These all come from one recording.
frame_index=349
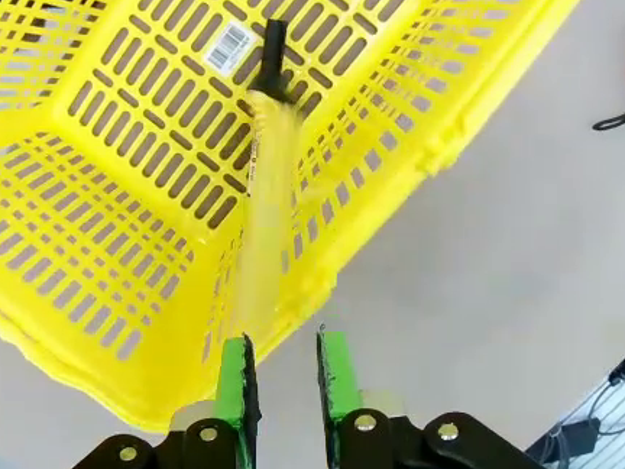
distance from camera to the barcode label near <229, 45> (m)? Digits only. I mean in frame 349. 0.374
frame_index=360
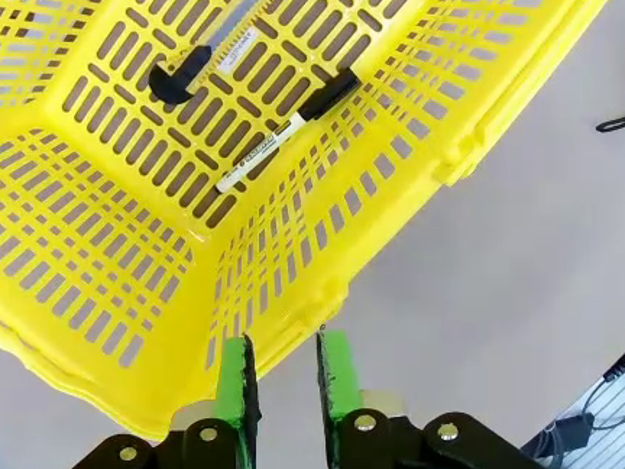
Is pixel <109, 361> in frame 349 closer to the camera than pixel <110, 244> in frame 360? Yes
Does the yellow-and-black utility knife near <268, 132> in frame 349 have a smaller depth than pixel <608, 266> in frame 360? Yes
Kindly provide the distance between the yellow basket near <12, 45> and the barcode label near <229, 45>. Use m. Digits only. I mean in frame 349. 0.161
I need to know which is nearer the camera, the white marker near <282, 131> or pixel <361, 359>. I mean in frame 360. white marker near <282, 131>
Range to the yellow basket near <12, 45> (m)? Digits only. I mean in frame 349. 0.283
